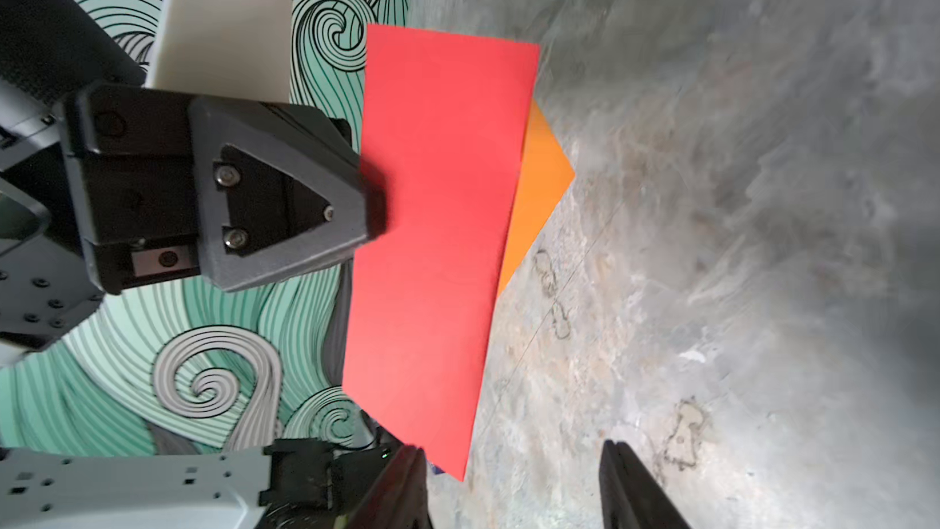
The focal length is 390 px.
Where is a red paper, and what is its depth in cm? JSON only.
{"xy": [447, 84], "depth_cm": 10.0}
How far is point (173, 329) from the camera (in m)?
0.586
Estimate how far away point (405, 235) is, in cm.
11.6
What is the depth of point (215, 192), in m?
0.139
